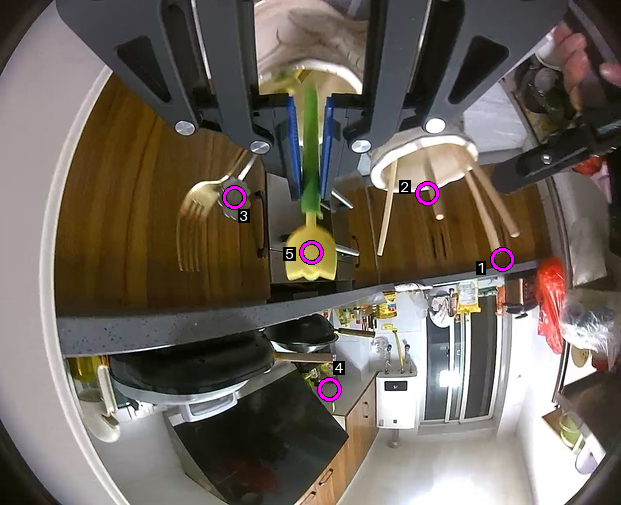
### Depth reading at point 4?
156.5 centimetres

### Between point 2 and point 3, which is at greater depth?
Point 2

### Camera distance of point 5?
10.6 centimetres

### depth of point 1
108.4 centimetres

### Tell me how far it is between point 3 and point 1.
149.5 centimetres

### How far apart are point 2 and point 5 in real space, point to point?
148.2 centimetres

